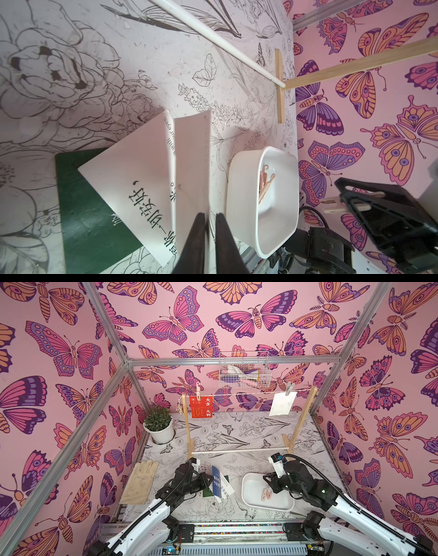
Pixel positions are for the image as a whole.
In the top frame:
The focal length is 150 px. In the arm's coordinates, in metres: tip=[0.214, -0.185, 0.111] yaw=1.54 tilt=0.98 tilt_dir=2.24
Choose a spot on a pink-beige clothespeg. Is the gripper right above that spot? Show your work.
Pink-beige clothespeg: pixel (338, 210)
Where the gripper would land: (140, 193)
Error right in the image ≈ 0.250 m
Error up in the image ≈ -0.049 m
Image right, in the arm's axes = (cos(yaw), sin(yaw)) = (cos(1.54), sin(1.54)) = (0.031, 1.000)
Image up, in the arm's axes = (-sin(yaw), cos(yaw)) = (-1.000, 0.031)
Move = error right × image right + error up × image up = 0.250 × (0.031, 1.000) + (-0.049) × (-1.000, 0.031) = (0.057, 0.248) m
Target = tip + move = (0.214, -0.185) + (0.057, 0.248) = (0.271, 0.063) m
Distance to move = √(0.057² + 0.248²) = 0.254 m
Lined up (within 0.02 m)? 0.254 ≥ 0.02, so no
